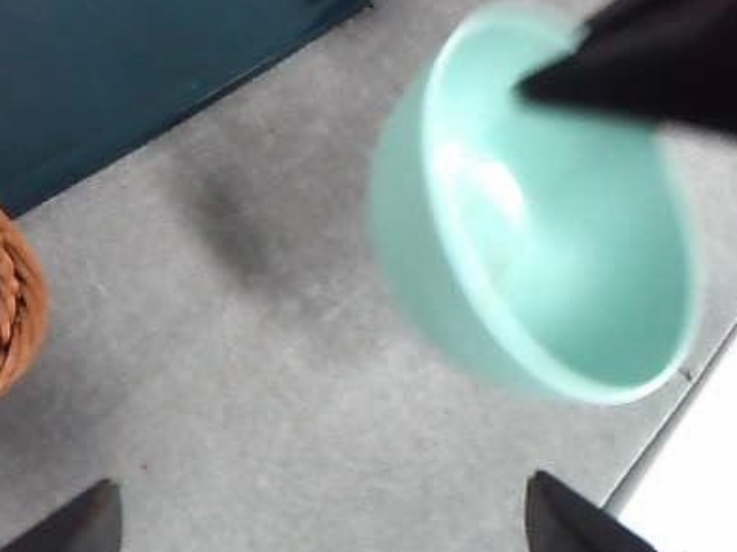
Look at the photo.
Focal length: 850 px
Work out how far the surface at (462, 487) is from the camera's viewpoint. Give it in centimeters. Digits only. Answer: 36.2
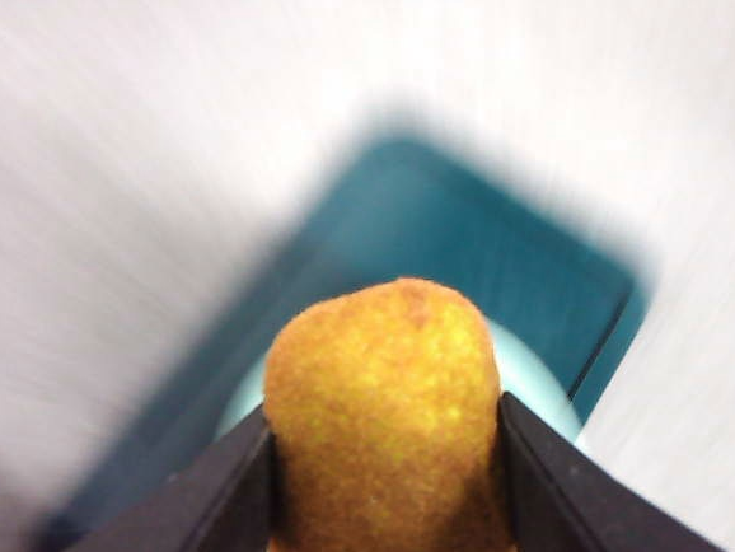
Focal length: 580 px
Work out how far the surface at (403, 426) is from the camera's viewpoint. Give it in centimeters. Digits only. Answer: 9.2
